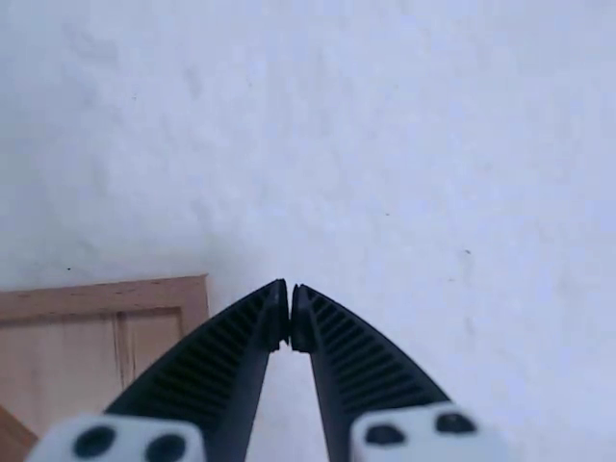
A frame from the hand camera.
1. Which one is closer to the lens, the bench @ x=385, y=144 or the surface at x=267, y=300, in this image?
The surface at x=267, y=300, I think.
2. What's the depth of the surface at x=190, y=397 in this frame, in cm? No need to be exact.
Close to 8 centimeters.
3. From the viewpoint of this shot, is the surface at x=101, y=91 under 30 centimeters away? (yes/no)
Yes
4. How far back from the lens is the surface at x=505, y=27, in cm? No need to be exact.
16 centimeters, roughly.
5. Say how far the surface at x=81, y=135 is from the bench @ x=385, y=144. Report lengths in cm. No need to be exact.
Estimated: 11 centimeters.
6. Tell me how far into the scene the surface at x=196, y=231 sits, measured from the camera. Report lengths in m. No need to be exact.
It's roughly 0.16 meters from the lens.
